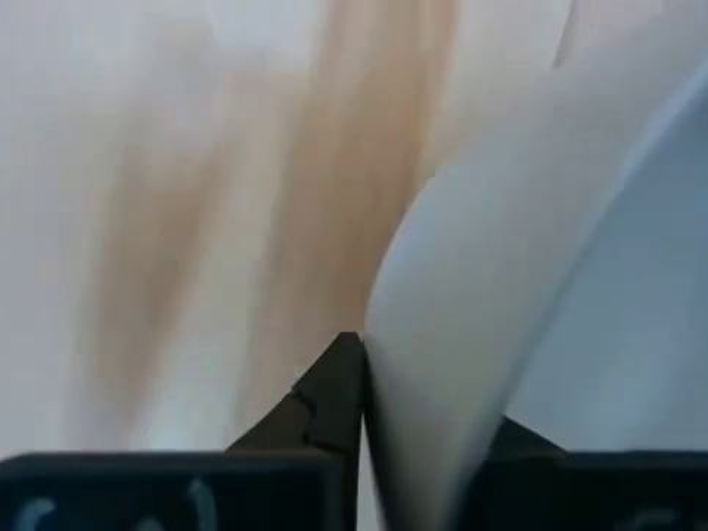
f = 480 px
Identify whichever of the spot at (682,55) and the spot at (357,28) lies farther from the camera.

spot at (357,28)

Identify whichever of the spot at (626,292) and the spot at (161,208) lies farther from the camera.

spot at (626,292)

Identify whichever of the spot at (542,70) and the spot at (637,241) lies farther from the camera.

spot at (542,70)

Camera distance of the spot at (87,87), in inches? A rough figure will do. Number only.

4

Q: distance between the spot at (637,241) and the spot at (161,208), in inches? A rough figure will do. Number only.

5

